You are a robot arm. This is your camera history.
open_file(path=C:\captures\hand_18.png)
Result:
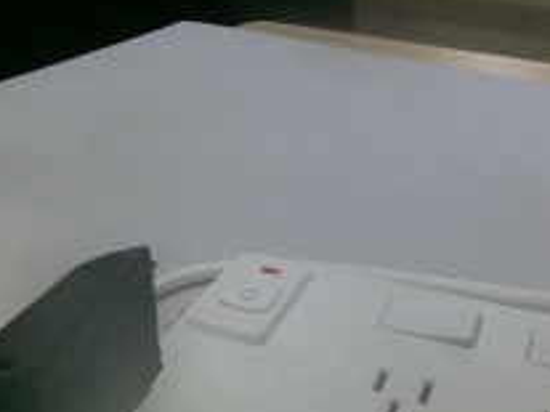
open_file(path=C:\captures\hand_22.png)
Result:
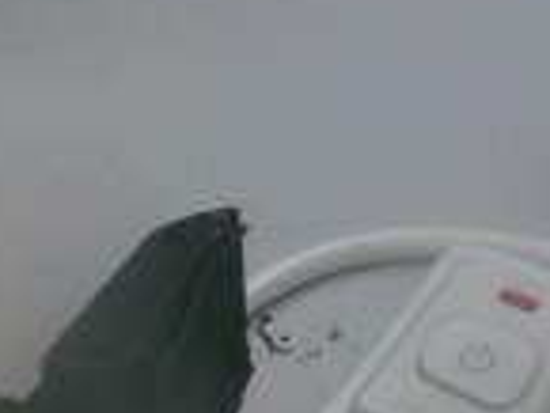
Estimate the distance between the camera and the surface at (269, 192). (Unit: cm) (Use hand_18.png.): 30.3
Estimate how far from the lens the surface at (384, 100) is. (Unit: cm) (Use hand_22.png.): 22.7
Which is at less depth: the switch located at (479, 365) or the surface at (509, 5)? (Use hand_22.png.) switch located at (479, 365)
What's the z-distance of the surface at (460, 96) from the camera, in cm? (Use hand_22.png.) 22.1
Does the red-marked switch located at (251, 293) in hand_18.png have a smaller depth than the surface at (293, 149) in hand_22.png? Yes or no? yes
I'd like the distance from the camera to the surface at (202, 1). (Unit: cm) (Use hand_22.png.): 28.8
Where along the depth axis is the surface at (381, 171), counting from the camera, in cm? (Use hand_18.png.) 31.0
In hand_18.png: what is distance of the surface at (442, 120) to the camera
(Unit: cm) 35.7
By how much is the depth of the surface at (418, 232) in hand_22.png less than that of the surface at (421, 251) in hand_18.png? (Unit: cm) 6.4
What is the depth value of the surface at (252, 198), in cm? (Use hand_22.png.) 20.9
